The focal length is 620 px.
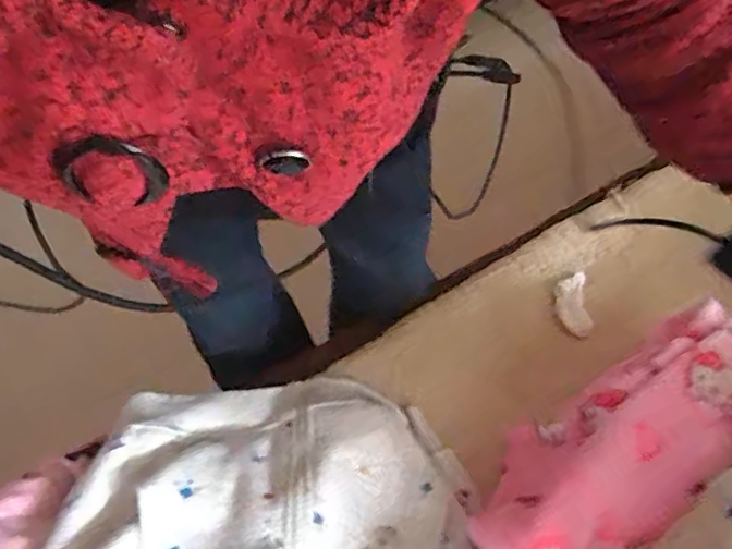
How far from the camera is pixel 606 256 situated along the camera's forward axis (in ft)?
2.486

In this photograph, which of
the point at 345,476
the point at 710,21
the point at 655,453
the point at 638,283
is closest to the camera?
the point at 710,21

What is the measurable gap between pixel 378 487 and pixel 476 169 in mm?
363

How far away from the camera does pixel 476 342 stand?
2.328 feet

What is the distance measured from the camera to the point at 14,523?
586 millimetres

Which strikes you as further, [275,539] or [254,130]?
[275,539]

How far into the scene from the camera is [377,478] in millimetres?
585

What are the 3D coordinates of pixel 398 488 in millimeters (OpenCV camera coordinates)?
(30, 194, 578)

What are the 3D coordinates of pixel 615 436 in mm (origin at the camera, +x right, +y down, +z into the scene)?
(207, 133, 519)

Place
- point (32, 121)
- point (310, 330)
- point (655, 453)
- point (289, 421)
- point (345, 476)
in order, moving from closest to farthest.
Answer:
point (32, 121)
point (655, 453)
point (345, 476)
point (289, 421)
point (310, 330)

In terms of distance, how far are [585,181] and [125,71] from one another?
47.4 centimetres

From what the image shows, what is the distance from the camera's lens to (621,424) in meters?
0.519

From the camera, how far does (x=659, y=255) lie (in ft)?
2.389

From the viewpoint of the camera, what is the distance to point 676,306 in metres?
0.707

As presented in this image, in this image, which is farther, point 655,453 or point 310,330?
point 310,330

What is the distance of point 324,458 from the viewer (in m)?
0.600

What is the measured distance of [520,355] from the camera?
0.682 meters

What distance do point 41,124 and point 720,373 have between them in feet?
1.733

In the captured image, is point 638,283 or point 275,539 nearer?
point 275,539

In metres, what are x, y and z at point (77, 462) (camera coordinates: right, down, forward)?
(-0.293, 0.190, 0.648)

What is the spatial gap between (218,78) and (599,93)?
0.392 meters

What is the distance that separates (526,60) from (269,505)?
1.568 feet

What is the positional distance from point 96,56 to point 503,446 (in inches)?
21.03
